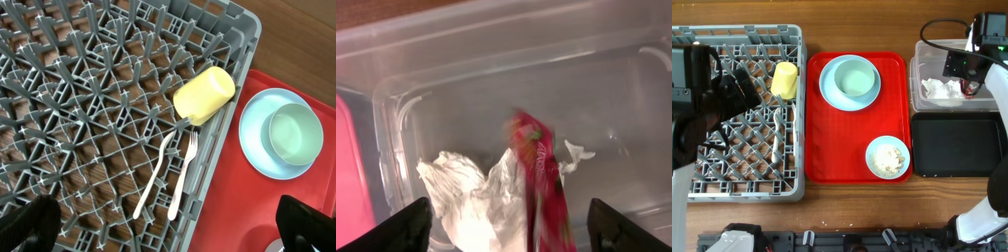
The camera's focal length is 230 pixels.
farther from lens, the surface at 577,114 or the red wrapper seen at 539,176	the surface at 577,114
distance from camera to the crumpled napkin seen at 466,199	0.188 metres
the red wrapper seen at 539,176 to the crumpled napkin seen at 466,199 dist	0.064 metres
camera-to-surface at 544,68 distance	0.216 metres
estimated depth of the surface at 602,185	0.213 metres
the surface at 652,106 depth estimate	0.212 metres
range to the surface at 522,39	0.218 metres
